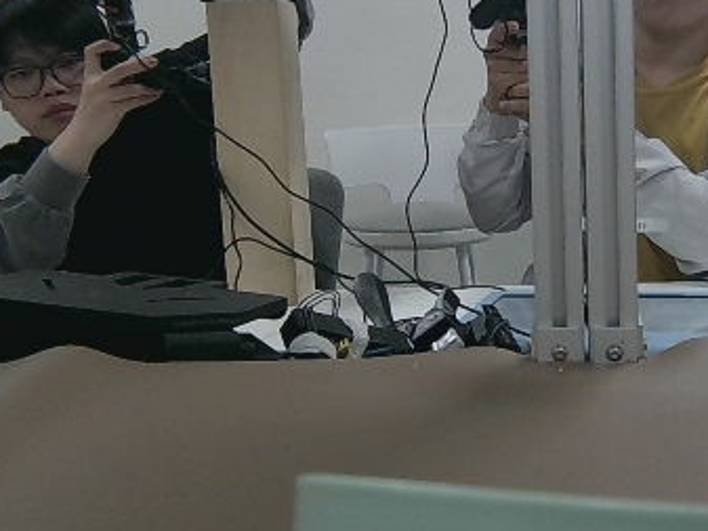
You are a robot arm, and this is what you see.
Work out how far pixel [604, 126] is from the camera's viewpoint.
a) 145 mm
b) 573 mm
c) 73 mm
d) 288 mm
b) 573 mm
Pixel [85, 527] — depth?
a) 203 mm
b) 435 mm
b) 435 mm
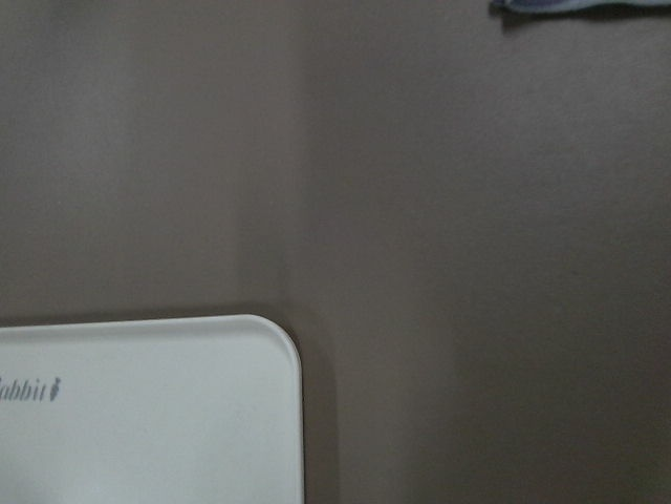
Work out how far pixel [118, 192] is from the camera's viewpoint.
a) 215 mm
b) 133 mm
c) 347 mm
c) 347 mm
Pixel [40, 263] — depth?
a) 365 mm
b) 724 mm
a) 365 mm
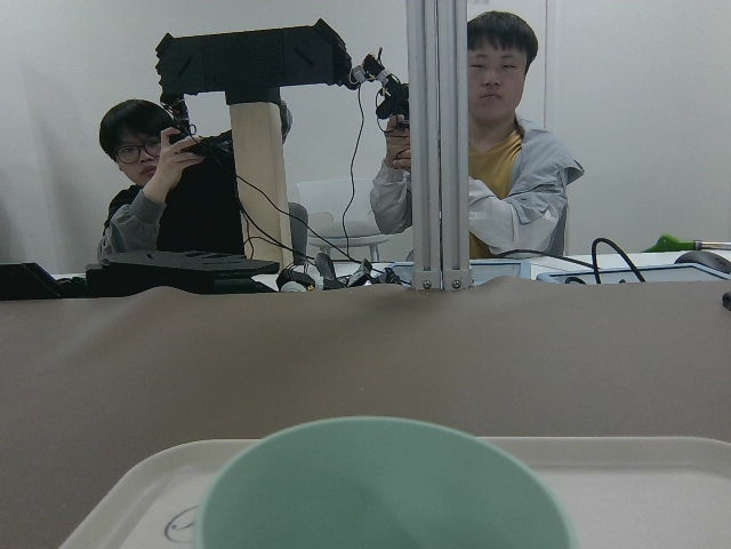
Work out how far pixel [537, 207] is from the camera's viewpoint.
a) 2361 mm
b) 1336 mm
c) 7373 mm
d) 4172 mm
b) 1336 mm
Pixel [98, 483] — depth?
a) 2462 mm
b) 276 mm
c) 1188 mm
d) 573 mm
b) 276 mm
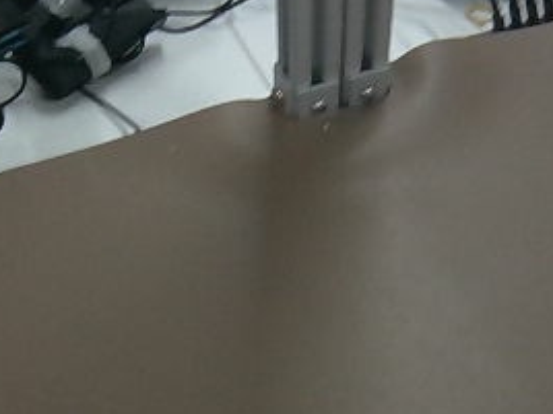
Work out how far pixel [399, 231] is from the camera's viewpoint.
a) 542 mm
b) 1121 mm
a) 542 mm
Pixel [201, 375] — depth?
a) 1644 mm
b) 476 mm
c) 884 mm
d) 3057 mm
b) 476 mm
